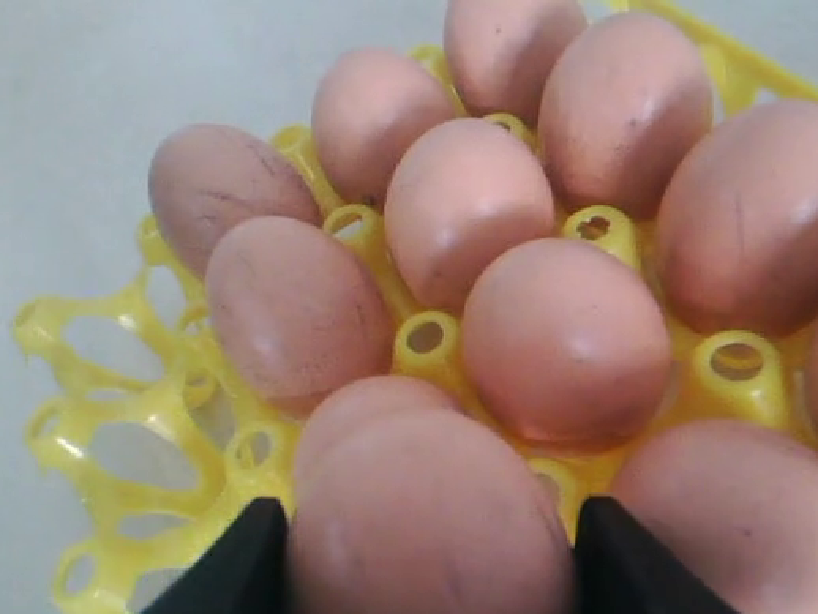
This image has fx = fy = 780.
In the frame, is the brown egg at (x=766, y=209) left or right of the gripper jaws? Right
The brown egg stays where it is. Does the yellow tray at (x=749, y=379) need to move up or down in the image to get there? Up
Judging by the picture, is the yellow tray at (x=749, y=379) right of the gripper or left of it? Right
